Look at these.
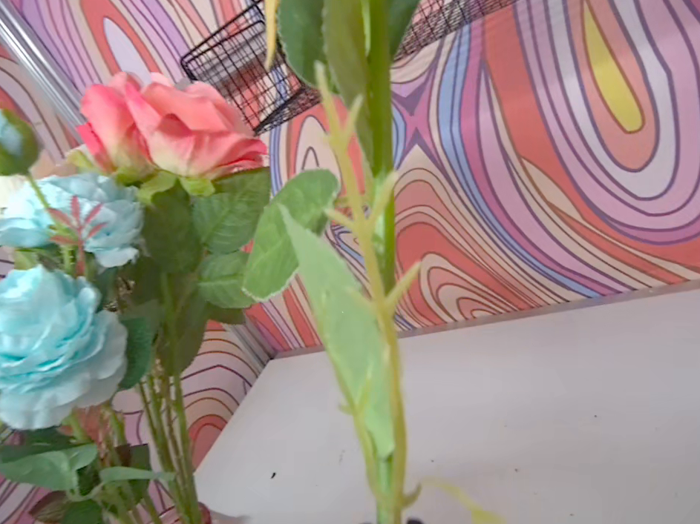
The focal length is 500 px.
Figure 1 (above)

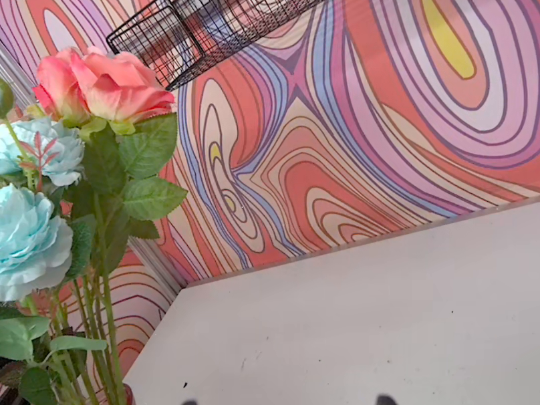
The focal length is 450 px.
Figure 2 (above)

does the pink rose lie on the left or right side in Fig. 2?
left
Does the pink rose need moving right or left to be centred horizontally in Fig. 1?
right
